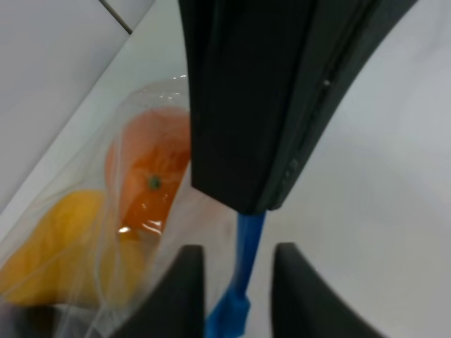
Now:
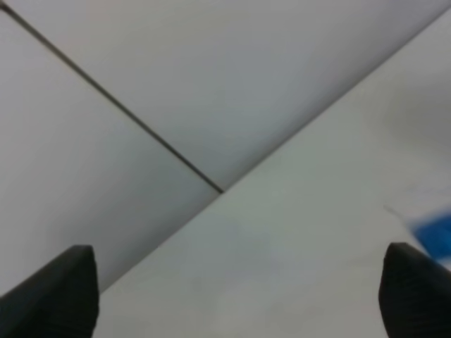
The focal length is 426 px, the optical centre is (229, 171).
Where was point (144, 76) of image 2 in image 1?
out of view
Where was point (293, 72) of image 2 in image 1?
out of view
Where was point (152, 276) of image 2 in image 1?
out of view
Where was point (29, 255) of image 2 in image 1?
out of view
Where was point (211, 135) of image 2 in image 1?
out of view
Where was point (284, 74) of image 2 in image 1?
out of view
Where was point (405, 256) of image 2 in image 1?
on the gripper
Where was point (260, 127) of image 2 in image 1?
out of view
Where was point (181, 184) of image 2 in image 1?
out of view
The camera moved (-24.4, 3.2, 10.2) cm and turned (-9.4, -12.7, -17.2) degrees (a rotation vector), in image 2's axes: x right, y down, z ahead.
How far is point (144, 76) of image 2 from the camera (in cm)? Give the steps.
Same point in image 1: out of view, so can't triangulate
Depth by eye ≈ 32.9 cm
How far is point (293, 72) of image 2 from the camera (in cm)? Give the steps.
Same point in image 1: out of view, so can't triangulate
Depth by eye ≈ 37.4 cm
